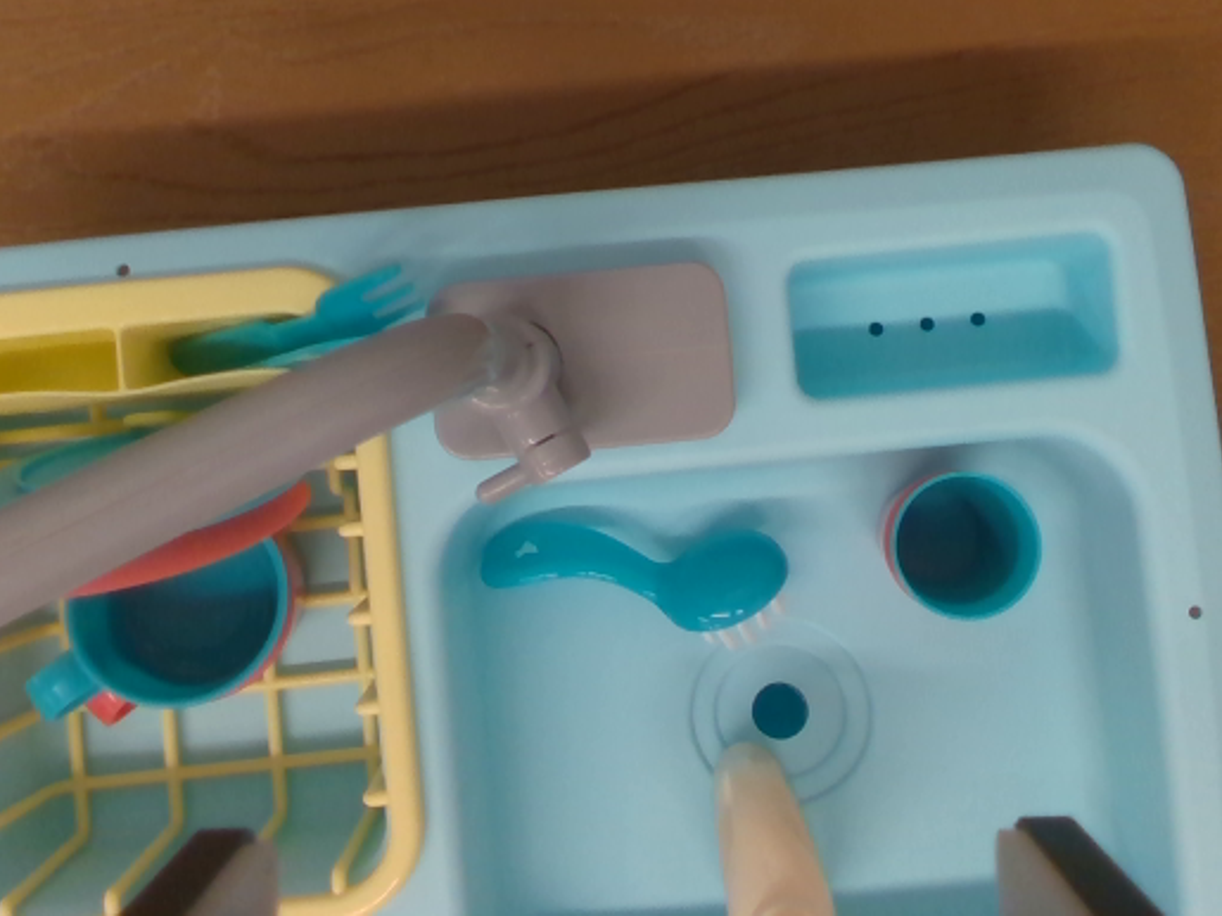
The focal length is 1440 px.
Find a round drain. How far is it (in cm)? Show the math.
Position in the image: (788, 691)
Edge pixels: (700, 673), (867, 734)
Size in pixels = √((867 - 700)² + (734 - 673)²) = 178 px
Physical size ≈ 5.7 cm
Depth = focal length × physical size / size in pixels = 1440 × 5.7 / 178 = 46.1 cm
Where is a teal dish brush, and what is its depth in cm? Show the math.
Position in the image: (720, 589)
Edge pixels: (504, 529), (778, 598)
Size in pixels = √((778 - 504)² + (598 - 529)²) = 283 px
Physical size ≈ 9.2 cm
Depth = focal length × physical size / size in pixels = 1440 × 9.2 / 283 = 46.8 cm
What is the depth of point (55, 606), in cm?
46.9
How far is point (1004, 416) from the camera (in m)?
0.413
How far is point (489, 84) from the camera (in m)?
0.521
